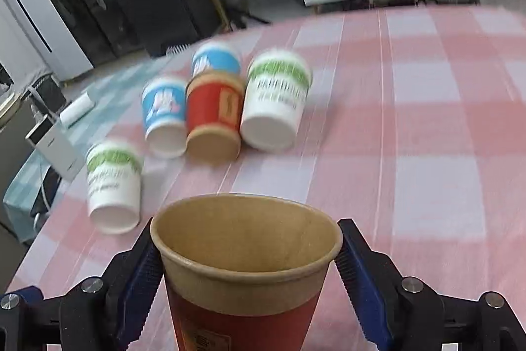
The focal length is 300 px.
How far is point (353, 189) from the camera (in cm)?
23.8
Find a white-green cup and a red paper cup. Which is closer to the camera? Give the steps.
White-green cup: at (279, 74), depth ≈ 28.7 cm
Red paper cup: at (246, 264), depth ≈ 13.7 cm
Comparison: 13.7 < 28.7
Closer to the camera: red paper cup
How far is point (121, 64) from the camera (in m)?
2.288
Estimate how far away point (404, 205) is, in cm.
20.9
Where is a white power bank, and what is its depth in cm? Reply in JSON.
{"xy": [46, 137], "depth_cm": 54.7}
